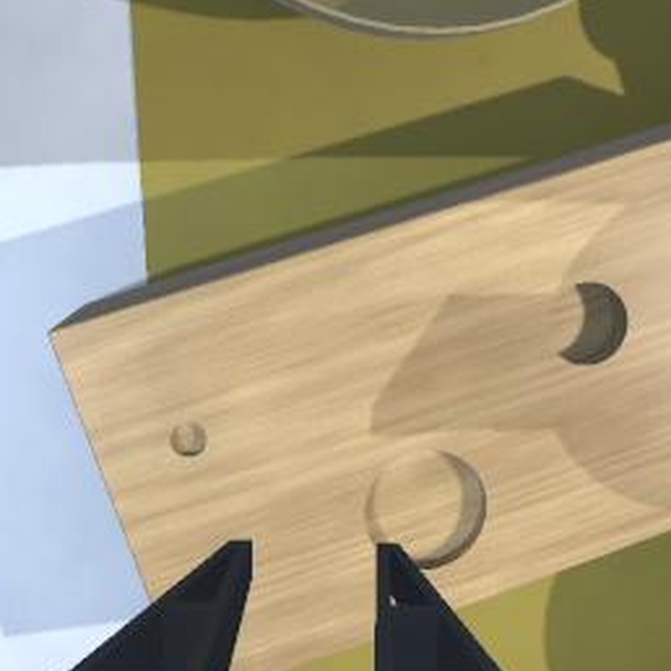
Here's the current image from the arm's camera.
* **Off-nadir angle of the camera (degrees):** 11
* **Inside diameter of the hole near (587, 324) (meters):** 0.02
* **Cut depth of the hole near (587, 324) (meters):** 0.01
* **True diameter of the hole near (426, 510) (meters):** 0.03
